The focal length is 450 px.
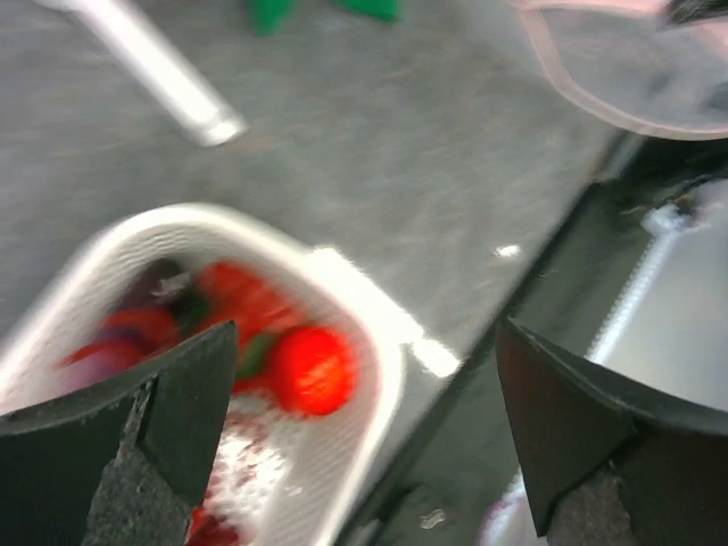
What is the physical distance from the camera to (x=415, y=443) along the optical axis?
0.441m

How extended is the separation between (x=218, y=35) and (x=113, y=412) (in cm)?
43.1

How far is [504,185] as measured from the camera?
504 millimetres

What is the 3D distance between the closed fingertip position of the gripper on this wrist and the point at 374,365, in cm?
21.9

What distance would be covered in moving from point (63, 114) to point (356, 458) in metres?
0.369

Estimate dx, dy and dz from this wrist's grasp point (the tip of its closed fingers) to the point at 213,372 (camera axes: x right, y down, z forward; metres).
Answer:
(-0.042, 0.009, -0.024)

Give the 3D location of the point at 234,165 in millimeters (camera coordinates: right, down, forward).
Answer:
(-125, -100, 409)

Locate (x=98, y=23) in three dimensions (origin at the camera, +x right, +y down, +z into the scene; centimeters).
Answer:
(-22.4, -20.7, 36.3)

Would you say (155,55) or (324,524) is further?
(155,55)

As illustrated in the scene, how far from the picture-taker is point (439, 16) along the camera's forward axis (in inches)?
19.63

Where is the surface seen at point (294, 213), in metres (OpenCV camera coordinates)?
(-0.072, -0.058, 0.423)

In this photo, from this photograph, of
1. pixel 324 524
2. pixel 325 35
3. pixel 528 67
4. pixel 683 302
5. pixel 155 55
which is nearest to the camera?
pixel 324 524

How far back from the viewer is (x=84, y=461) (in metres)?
0.070

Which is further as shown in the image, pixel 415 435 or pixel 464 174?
pixel 464 174

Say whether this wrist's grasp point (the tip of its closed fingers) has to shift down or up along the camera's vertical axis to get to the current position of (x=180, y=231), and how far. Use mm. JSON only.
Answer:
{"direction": "up", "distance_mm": 50}

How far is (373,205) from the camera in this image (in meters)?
0.450

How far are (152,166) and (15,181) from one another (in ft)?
0.334

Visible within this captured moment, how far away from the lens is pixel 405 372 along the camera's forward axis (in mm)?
444

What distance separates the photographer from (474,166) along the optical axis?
49.4 centimetres

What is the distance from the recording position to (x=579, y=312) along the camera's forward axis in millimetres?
520

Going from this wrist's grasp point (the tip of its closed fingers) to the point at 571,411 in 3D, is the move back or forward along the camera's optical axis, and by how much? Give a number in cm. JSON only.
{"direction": "back", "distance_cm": 5.7}

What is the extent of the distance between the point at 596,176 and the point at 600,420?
1.801ft

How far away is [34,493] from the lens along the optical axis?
0.198 feet

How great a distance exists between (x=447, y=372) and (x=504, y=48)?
38.2 centimetres

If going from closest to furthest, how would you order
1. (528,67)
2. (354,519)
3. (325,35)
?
(354,519) → (325,35) → (528,67)

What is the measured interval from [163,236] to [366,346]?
17.6cm

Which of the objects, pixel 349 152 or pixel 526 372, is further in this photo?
pixel 349 152
